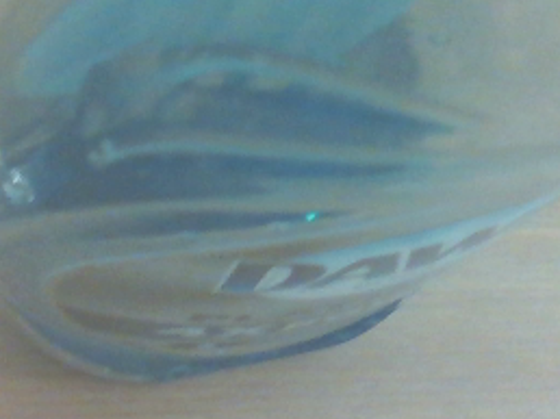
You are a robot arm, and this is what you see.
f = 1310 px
Operator: Could you estimate how far the surface at (491,372) is from the camera? Use a full sentence.
Robot: The z-distance from the camera to the surface at (491,372) is 297 millimetres.
Operator: Estimate the distance that separates the surface at (439,298) and the surface at (430,402). Use a full sentence.
Robot: A string stretched from the surface at (439,298) to the surface at (430,402) would measure 23 millimetres.
Operator: What's the z-distance of the surface at (144,385) from the camera? Use a full sentence.
Robot: The surface at (144,385) lies at roughly 283 millimetres from the camera.
Operator: Is the surface at (430,402) nearer than 370 millimetres to the camera or not?
Robot: yes
